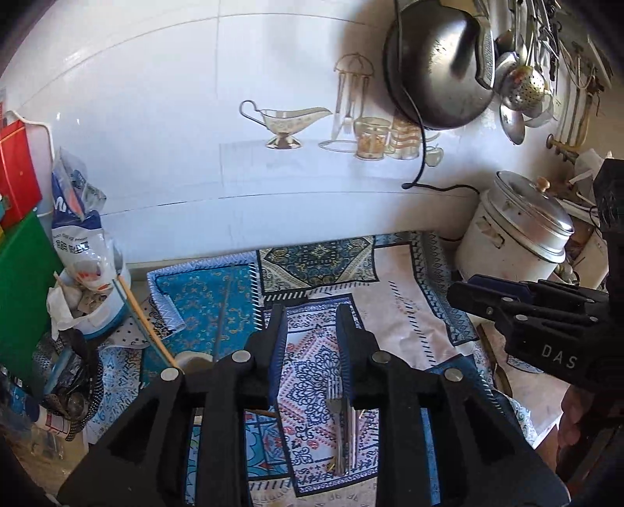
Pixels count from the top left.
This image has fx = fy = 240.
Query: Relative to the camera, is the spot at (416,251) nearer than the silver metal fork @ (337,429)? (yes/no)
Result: No
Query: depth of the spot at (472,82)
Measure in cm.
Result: 23.0 centimeters
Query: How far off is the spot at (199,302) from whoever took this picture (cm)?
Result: 41.6 centimeters
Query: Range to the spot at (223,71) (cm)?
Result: 24.1 centimeters
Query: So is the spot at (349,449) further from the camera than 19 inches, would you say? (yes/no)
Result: No
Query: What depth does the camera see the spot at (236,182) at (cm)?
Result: 36.2 centimeters
